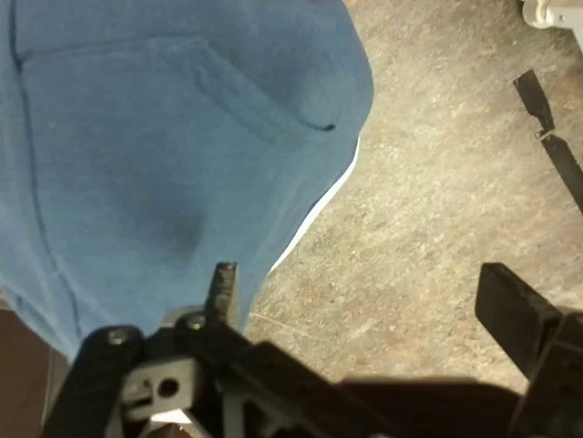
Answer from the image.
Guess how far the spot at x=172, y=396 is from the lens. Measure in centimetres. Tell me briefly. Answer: Relative to the camera, the spot at x=172, y=396 sits at a depth of 11.4 cm.
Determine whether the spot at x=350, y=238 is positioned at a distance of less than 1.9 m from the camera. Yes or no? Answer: yes
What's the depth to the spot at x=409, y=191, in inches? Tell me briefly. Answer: The estimated depth of the spot at x=409, y=191 from the camera is 48.2 in.
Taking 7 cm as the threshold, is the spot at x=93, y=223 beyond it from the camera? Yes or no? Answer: yes
